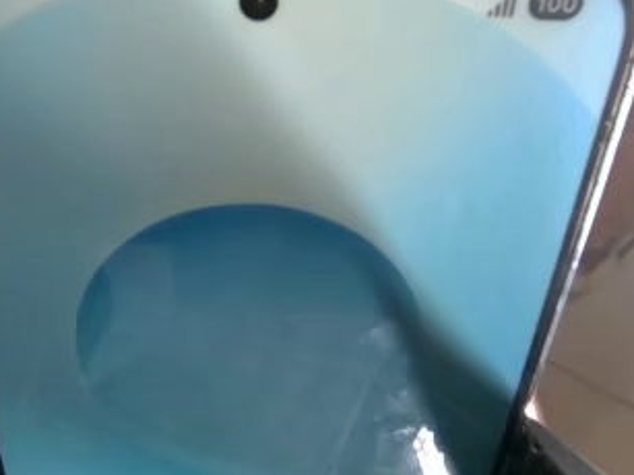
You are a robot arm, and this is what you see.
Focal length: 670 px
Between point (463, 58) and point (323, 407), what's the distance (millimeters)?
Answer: The segment joining point (463, 58) and point (323, 407) has a length of 46 millimeters.
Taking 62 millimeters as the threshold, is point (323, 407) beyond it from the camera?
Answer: yes
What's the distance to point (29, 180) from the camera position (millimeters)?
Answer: Point (29, 180) appears at a camera distance of 68 millimeters.
